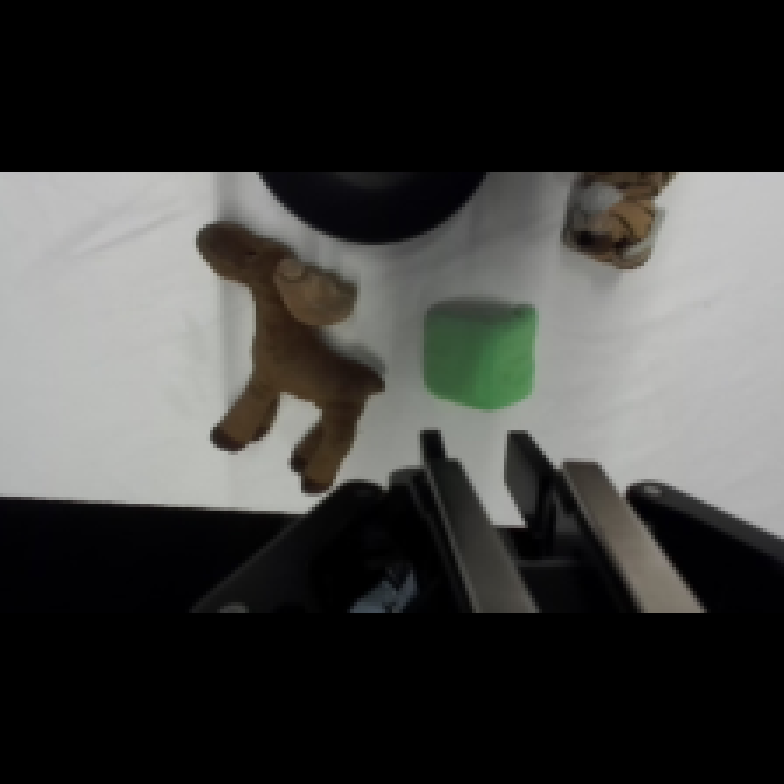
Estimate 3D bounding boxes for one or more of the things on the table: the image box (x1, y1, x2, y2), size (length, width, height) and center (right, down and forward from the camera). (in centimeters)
1. brown moose plush toy: [196, 224, 385, 494]; [21.7, 13.4, 6.4]; [-7.8, -2.2, 35.8] cm
2. green cube: [424, 304, 539, 410]; [10.1, 8.3, 4.3]; [7.9, -3.0, 36.9] cm

